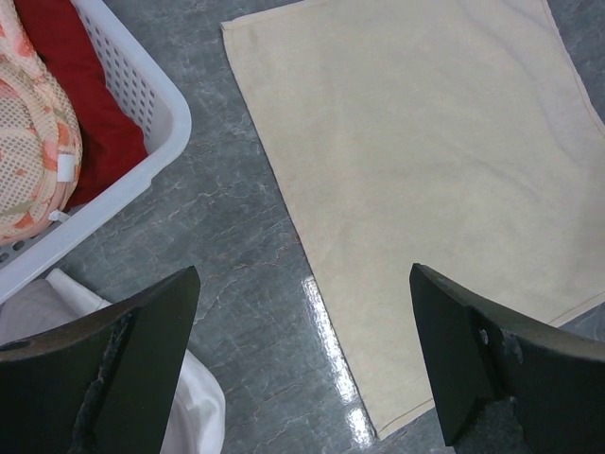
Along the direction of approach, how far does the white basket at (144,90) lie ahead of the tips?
0.193 m

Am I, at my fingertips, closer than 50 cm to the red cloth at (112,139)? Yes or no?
yes

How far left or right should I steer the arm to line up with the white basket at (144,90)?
0.129 m to the left

